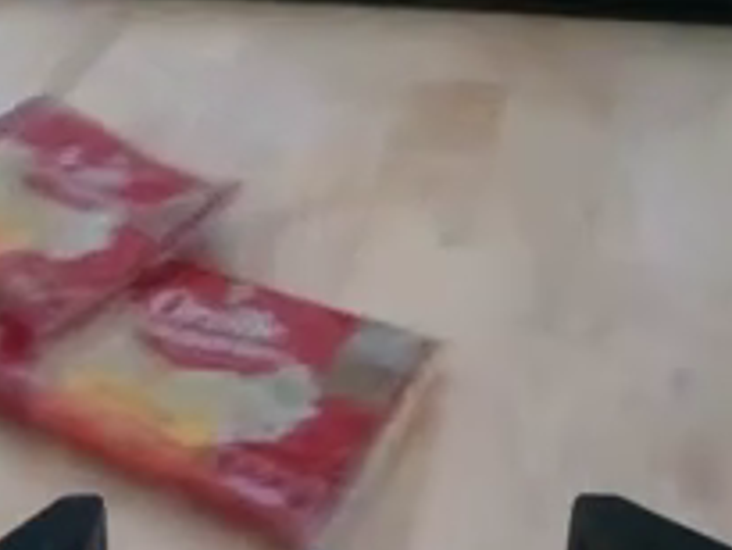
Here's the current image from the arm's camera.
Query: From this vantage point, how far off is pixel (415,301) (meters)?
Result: 0.459
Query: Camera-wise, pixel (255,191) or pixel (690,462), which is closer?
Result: pixel (690,462)
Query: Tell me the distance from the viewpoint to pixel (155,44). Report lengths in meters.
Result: 0.616
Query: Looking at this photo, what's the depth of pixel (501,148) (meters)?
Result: 0.536
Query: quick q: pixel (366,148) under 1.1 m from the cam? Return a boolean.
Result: True
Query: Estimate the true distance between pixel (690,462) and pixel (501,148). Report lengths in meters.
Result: 0.189
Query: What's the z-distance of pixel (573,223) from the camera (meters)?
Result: 0.495
